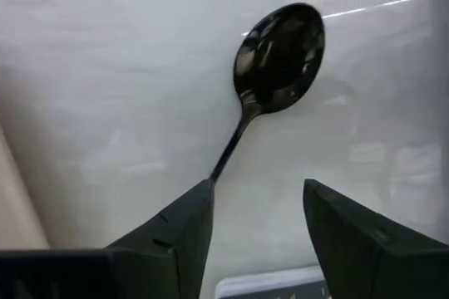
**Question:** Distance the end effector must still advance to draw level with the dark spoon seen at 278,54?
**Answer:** 0.04 metres

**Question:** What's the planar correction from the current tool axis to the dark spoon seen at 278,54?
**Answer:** right: 0.01 metres and up: 0.05 metres

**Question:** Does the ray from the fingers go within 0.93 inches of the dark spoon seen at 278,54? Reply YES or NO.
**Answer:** NO

